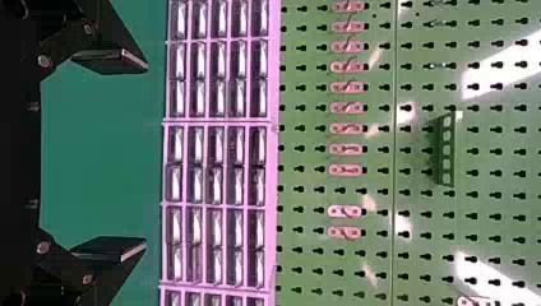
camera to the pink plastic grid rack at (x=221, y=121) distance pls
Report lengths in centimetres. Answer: 54.8
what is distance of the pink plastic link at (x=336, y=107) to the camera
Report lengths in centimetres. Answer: 67.0
